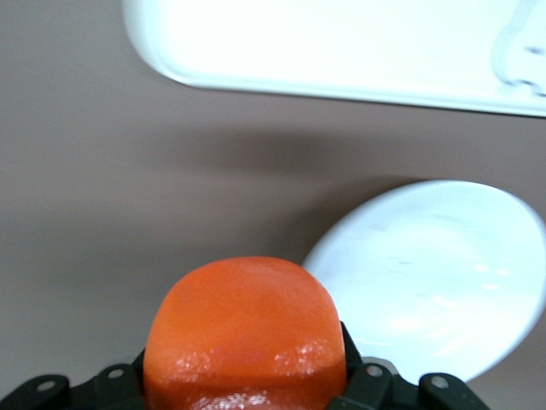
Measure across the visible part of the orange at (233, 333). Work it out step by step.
Physical size ~ 6.9 cm
Opposite edges: (150, 333), (341, 333)
Size in pixels = 341 - 150 = 191 px
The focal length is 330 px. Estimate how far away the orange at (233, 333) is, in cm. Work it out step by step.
Depth = focal length * physical size / size in pixels = 330 * 6.9 / 191 = 11.9 cm
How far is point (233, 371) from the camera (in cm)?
10.3
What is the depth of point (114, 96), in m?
0.225
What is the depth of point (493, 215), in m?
0.266
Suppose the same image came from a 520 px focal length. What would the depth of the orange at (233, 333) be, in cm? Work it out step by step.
Depth = focal length * physical size / size in pixels = 520 * 6.9 / 191 = 18.8 cm
